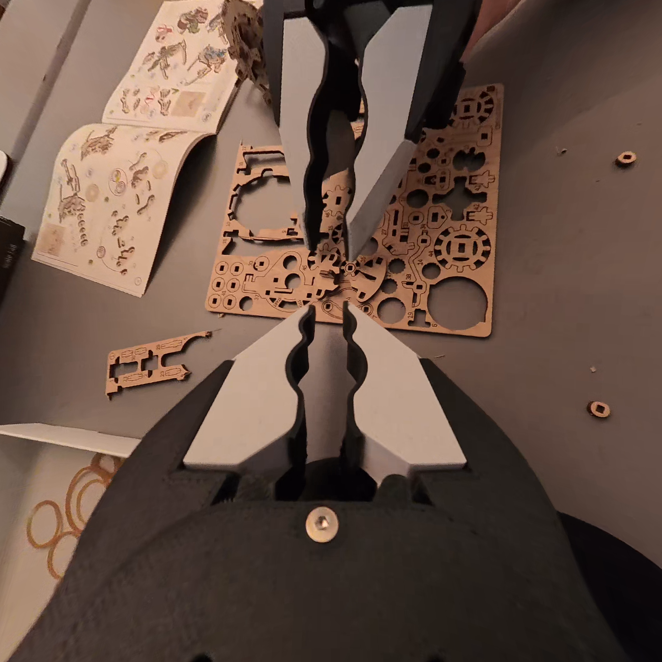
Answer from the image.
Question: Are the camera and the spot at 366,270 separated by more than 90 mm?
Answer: Yes

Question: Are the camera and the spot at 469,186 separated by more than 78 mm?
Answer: Yes

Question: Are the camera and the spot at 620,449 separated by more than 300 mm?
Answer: No

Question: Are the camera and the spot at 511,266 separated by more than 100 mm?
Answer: Yes

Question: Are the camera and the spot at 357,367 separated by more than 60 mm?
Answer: Yes

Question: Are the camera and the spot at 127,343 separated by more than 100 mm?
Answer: Yes

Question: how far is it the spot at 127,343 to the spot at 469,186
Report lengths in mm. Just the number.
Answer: 258

